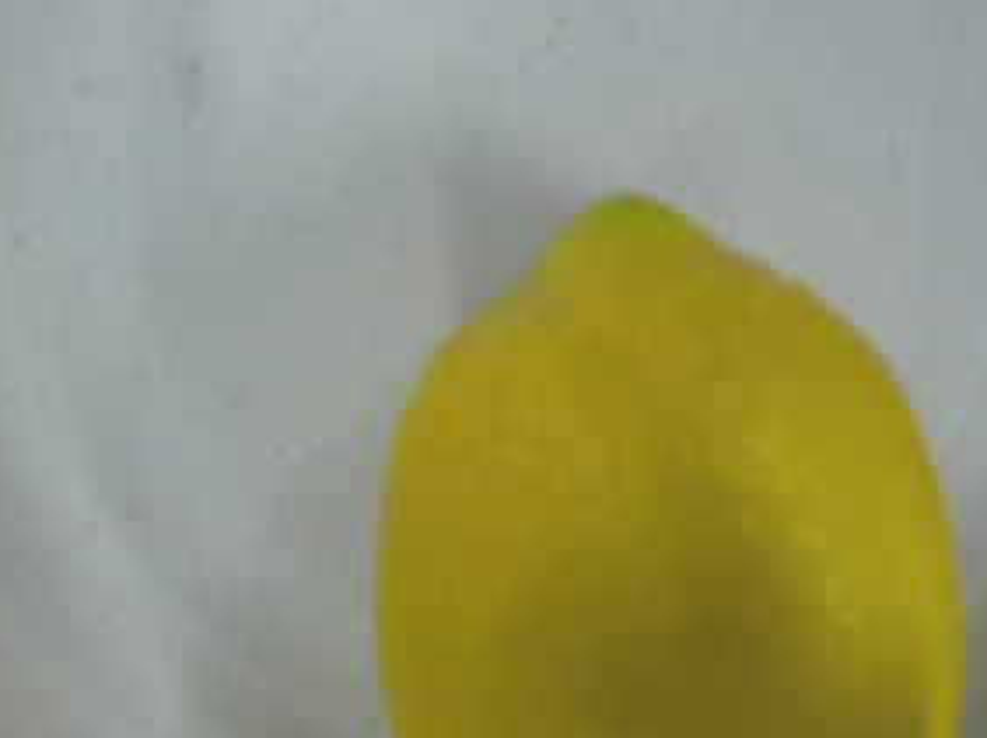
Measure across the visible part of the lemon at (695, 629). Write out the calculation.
Real size ≈ 6.2 cm
Edges: (376, 629), (964, 629)
Apparent size = 964 − 376 = 588 px
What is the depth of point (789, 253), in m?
0.208
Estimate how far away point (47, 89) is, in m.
0.195
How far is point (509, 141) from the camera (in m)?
0.202
